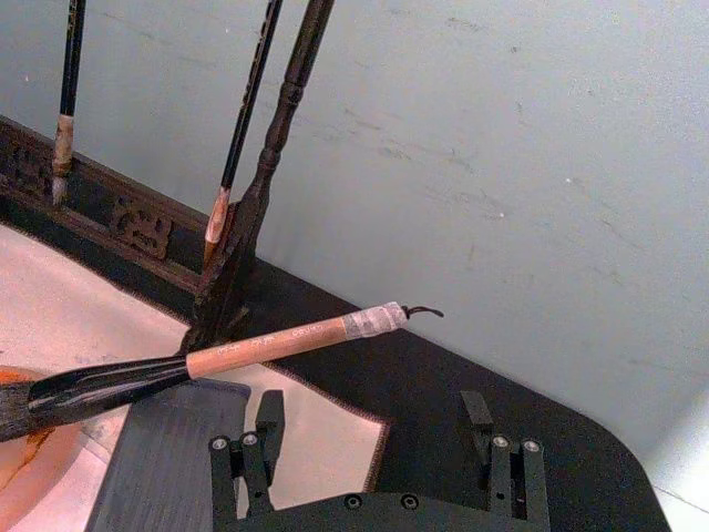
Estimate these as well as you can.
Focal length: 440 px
the surface at x=44, y=394 z distance from camera: 22.0 centimeters
depth reading for the surface at x=431, y=488: 30.9 centimeters
the surface at x=694, y=243 distance from viewpoint: 37.8 centimeters
viewer distance to the surface at x=480, y=198: 41.4 centimeters
additional distance the surface at x=88, y=122 beyond the surface at x=103, y=200: 15.9 centimeters
dist the surface at x=88, y=122 to the surface at x=480, y=198: 45.1 centimeters
the surface at x=103, y=200 to the surface at x=44, y=394 straight line: 17.7 centimeters
